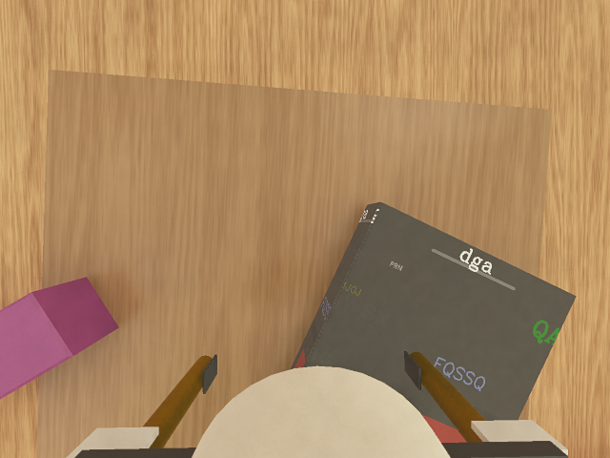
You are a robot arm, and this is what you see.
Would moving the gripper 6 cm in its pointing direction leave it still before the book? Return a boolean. false
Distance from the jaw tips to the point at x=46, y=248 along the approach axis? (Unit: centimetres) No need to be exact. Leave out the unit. 5
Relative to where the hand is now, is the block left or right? left
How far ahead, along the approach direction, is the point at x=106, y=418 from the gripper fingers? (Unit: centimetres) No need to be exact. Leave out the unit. 5
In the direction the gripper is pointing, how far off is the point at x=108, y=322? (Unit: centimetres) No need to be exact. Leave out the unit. 4
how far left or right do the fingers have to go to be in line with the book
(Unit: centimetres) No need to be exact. 8 right
